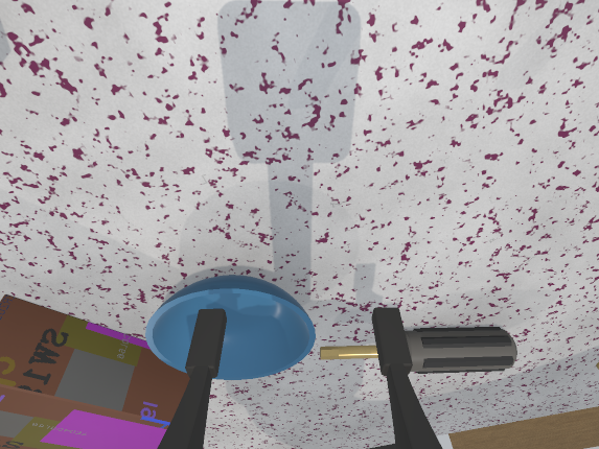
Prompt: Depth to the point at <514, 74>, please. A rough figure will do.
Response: approx. 12 cm

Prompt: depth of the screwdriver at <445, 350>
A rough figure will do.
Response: approx. 21 cm

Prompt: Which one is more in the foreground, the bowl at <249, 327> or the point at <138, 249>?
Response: the point at <138, 249>

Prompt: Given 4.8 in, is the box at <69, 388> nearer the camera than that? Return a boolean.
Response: false

